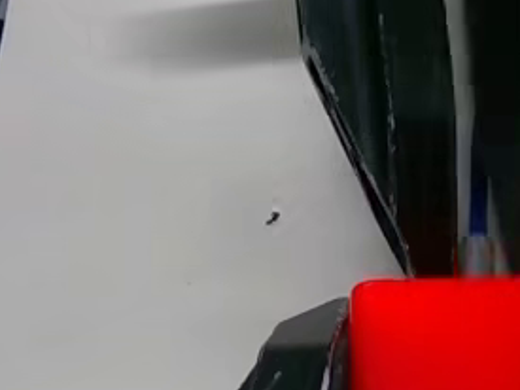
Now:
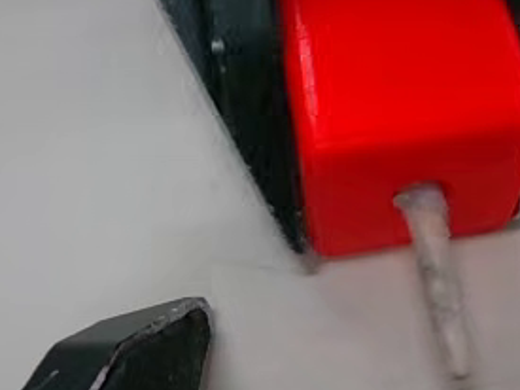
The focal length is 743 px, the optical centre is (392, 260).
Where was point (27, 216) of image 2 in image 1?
out of view
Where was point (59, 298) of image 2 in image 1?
out of view
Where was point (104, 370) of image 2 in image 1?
on the gripper
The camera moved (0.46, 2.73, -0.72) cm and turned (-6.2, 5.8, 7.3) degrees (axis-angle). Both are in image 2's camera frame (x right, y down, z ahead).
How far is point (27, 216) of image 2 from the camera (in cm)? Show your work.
In image 1: out of view, so can't triangulate
Estimated depth ≈ 11.1 cm
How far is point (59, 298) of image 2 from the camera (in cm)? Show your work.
In image 1: out of view, so can't triangulate
Estimated depth ≈ 10.6 cm
